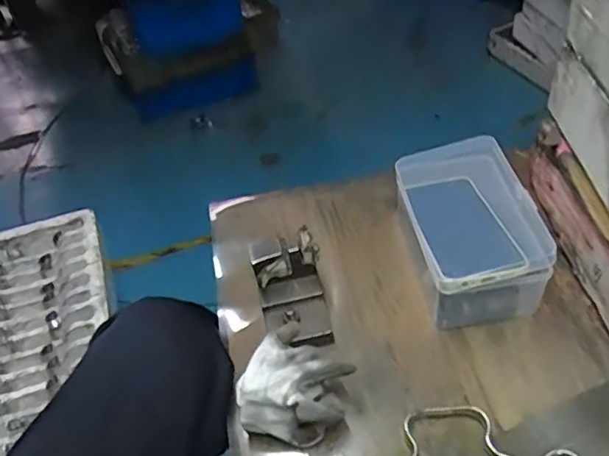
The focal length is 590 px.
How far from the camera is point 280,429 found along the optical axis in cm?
49.9

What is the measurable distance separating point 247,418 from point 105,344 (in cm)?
13.6

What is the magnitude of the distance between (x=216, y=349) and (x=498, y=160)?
349 mm

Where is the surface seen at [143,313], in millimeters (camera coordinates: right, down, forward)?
(-141, 76, 521)

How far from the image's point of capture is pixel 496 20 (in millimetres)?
2634

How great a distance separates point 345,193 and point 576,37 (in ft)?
0.985

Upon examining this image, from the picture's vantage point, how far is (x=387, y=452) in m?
0.497

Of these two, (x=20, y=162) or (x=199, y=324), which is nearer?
(x=199, y=324)

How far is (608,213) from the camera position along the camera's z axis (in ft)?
1.761

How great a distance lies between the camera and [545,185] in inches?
26.10

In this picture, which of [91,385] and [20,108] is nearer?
[91,385]

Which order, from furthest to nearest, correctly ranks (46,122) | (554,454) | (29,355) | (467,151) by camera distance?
(46,122)
(29,355)
(467,151)
(554,454)

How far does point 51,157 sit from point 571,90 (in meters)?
1.999

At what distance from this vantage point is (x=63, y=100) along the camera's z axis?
7.822ft

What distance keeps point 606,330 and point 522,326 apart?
0.077 meters

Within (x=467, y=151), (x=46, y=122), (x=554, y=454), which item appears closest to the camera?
(x=554, y=454)

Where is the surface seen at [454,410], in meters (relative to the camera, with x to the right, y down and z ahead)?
(0.131, 0.159, 0.515)

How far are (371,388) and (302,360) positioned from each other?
0.261 ft

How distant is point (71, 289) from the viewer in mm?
966

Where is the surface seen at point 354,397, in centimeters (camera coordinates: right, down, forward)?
(4.5, 15.3, 53.4)

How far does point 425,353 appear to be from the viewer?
1.850 ft

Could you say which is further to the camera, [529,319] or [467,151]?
[467,151]

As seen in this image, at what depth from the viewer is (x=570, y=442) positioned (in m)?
0.494
